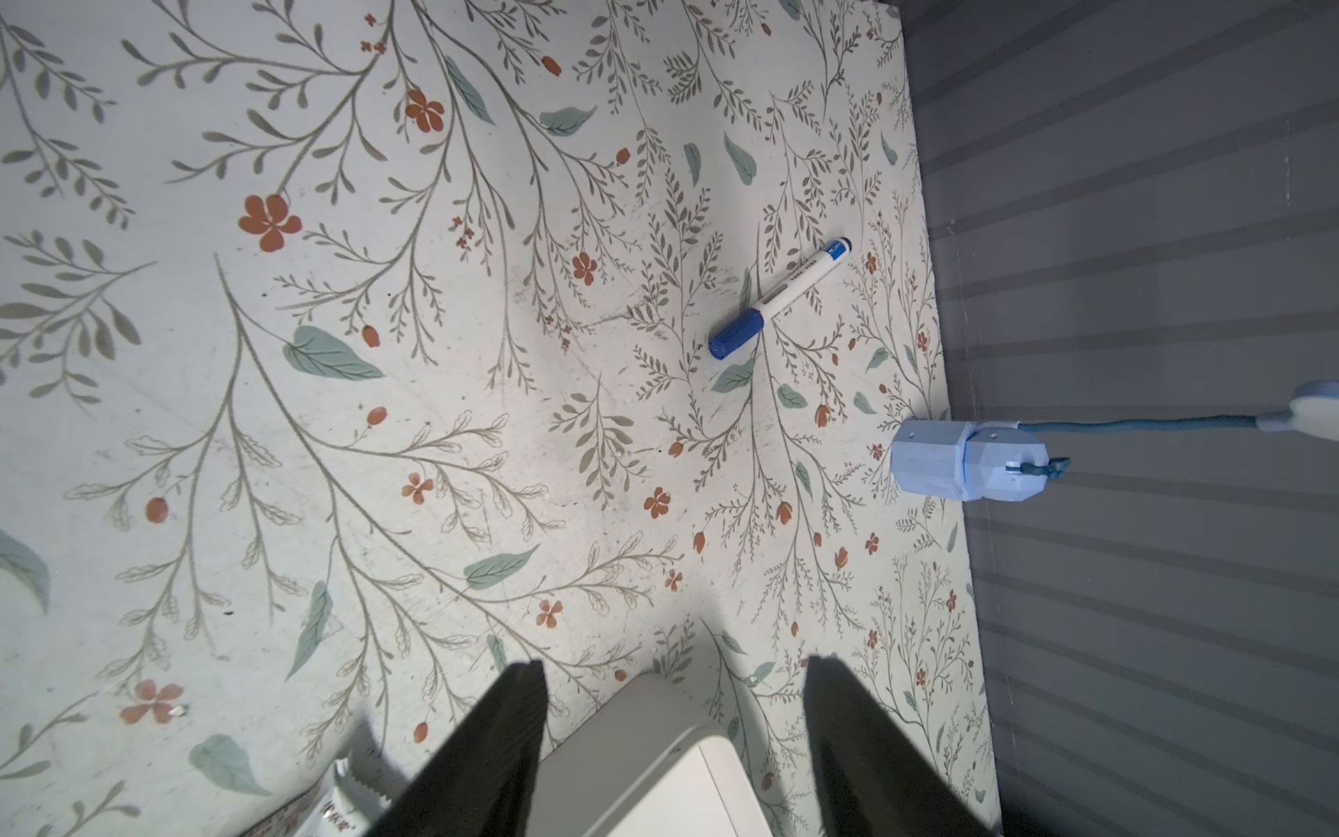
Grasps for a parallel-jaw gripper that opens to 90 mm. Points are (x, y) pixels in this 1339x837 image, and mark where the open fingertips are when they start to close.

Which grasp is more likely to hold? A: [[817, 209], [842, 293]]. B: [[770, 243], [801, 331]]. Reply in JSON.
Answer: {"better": "B", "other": "off_balance"}

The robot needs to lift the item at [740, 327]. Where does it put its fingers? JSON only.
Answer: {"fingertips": [[769, 266], [790, 317]]}

